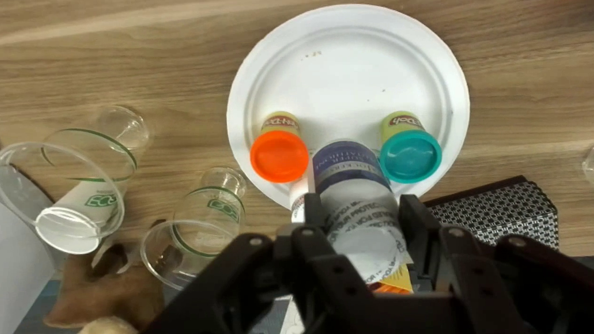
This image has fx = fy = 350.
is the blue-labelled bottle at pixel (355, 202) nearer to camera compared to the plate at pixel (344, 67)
Yes
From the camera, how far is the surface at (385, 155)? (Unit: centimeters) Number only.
29.0
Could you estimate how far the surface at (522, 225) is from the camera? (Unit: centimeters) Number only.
32.0
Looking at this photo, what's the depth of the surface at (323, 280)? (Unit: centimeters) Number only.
9.2
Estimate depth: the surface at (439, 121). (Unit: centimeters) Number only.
31.7
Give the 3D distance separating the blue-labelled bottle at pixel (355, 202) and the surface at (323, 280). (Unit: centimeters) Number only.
7.6
